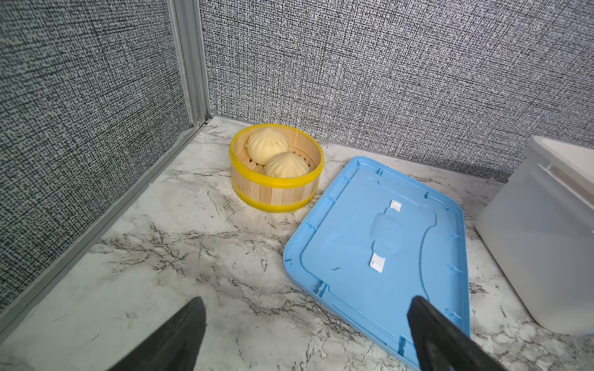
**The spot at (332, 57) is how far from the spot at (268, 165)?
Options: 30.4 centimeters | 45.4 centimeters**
30.4 centimeters

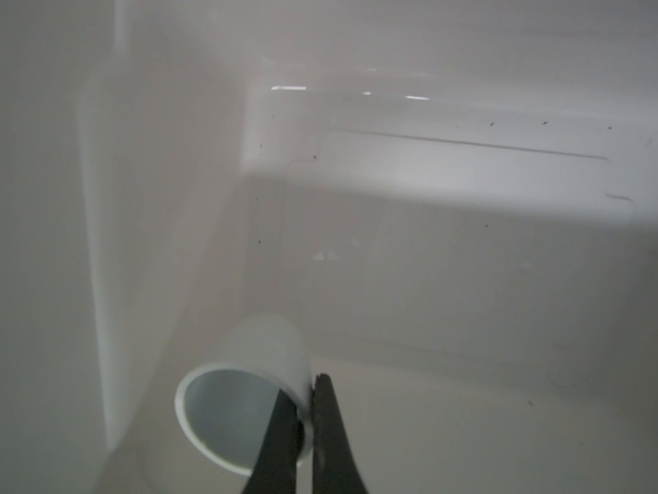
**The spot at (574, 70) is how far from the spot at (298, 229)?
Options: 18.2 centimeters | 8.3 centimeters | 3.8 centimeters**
18.2 centimeters

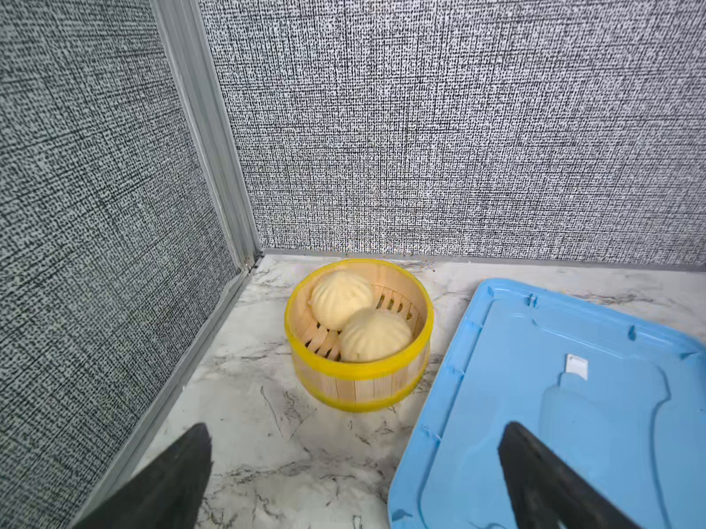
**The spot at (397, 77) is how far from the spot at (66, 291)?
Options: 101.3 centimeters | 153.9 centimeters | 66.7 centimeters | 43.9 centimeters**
43.9 centimeters

